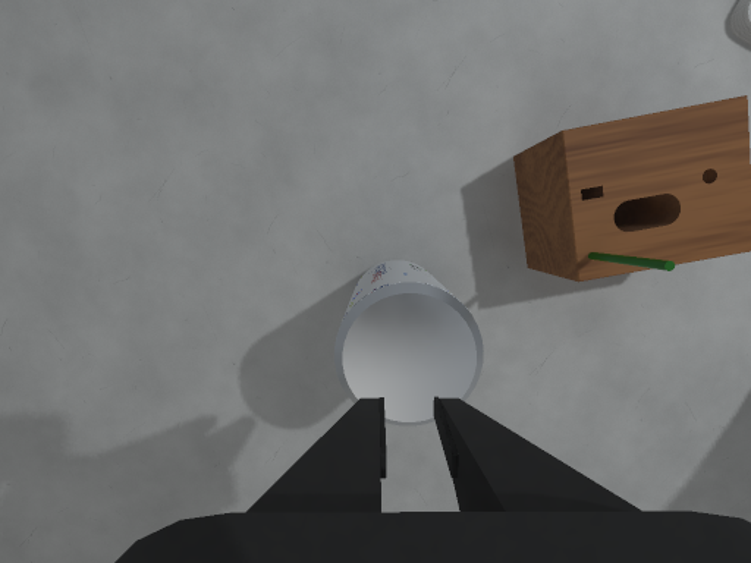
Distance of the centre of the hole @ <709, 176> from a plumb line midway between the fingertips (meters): 0.184 m
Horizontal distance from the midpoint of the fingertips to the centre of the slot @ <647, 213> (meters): 0.148 m
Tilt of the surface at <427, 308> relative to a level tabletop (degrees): 0°
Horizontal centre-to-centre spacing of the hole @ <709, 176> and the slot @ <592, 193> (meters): 0.061 m
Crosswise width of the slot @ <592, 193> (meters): 0.006 m
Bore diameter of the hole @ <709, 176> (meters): 0.008 m
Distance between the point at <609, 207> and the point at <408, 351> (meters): 0.136 m
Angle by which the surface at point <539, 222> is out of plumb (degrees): 0°
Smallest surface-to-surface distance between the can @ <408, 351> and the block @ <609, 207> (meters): 0.067 m
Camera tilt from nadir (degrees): 8°
